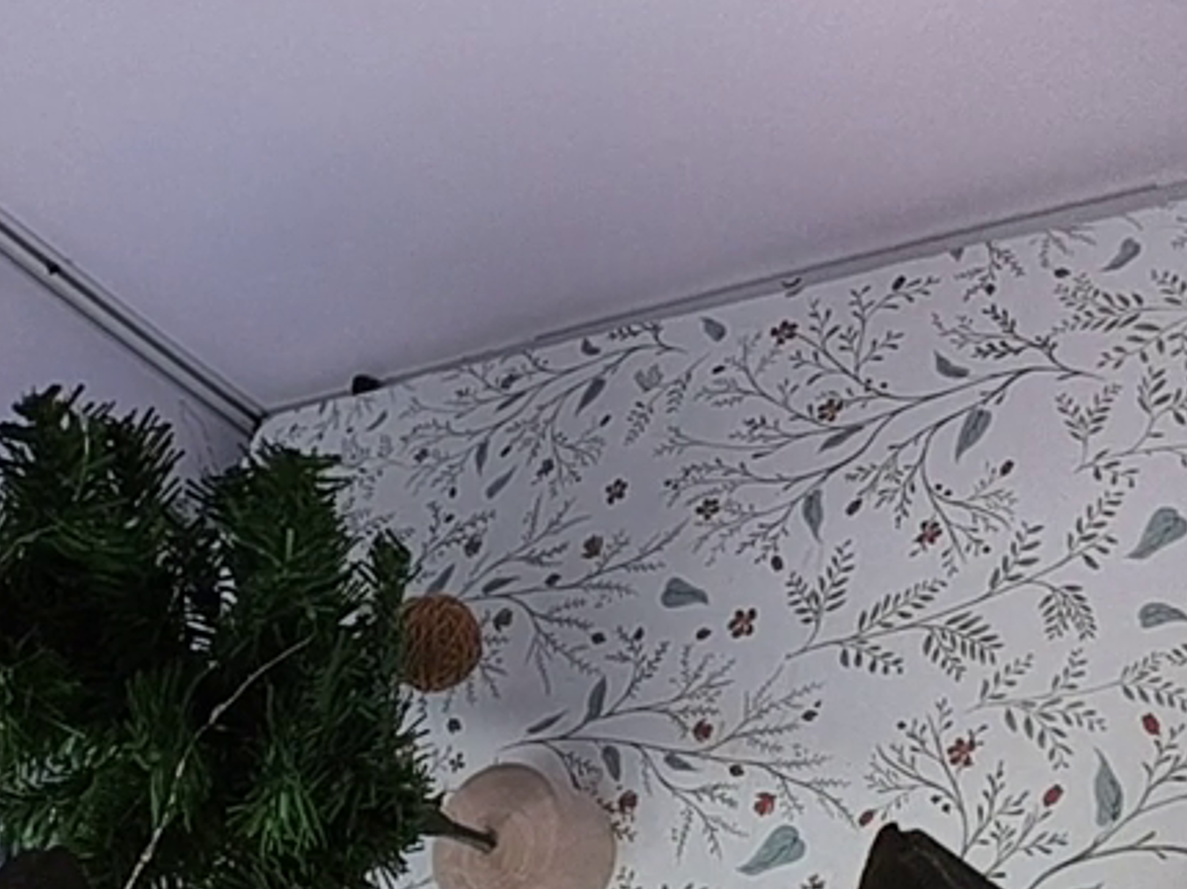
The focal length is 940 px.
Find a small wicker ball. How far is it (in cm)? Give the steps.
Position in the image: (444, 639)
Edge pixels: (442, 595), (442, 689)
Size in pixels = 689 - 595 = 94 px
True size ≈ 5.2 cm
Distance = focal length × true size / size in pixels = 940 × 5.2 / 94 = 52.0 cm
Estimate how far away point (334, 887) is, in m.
0.307
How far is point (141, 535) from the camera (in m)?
0.277
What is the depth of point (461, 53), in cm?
53.9
